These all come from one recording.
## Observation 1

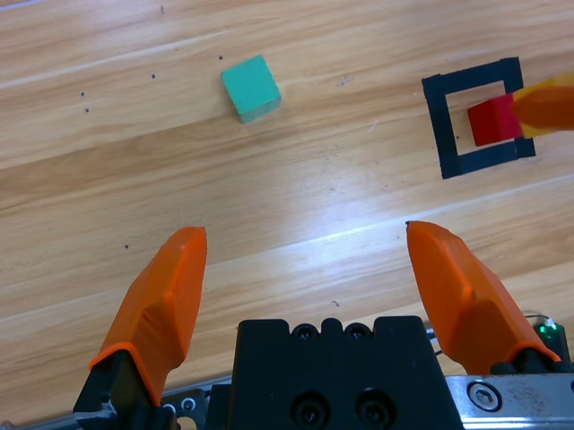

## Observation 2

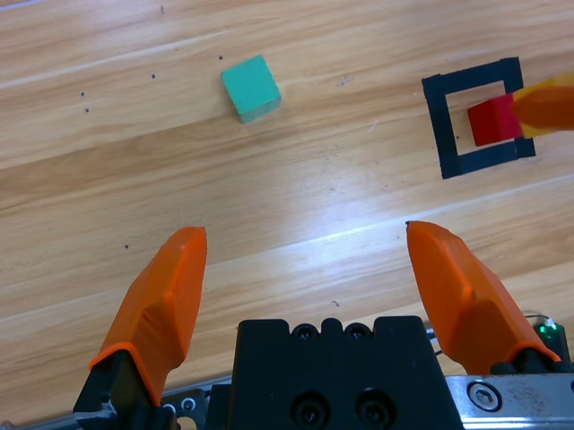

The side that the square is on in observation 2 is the right.
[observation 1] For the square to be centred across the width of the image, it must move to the left.
